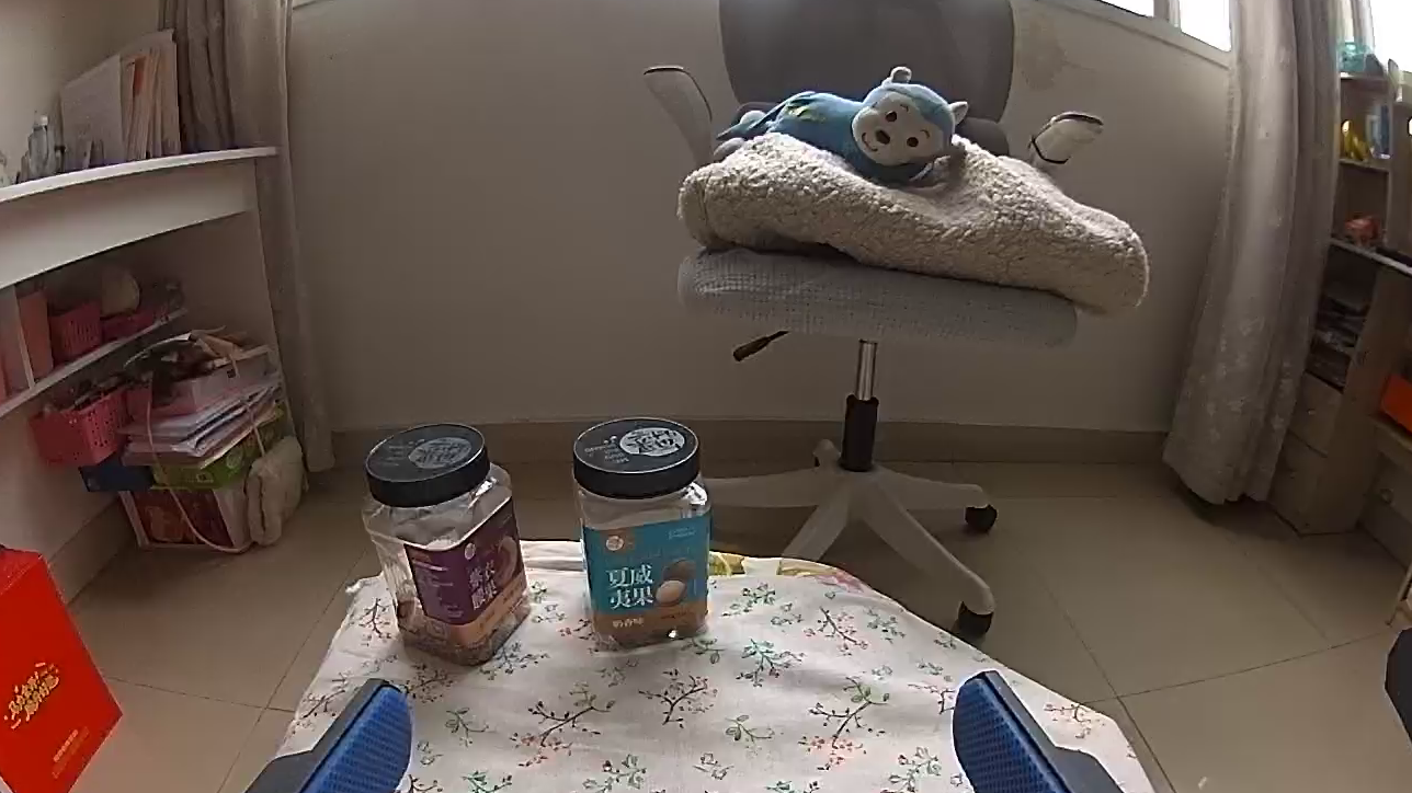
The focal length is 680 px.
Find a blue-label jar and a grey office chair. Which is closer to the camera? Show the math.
Blue-label jar: at (645, 535), depth ~ 48.0 cm
Grey office chair: at (879, 296), depth ~ 67.7 cm
Compare the depths: 48.0 < 67.7
Closer: blue-label jar
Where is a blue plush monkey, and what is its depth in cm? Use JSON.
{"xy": [899, 129], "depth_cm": 64.9}
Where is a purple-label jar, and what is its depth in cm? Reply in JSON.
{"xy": [445, 547], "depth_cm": 45.5}
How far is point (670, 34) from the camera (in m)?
1.052
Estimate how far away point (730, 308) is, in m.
0.706
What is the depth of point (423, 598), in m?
0.483
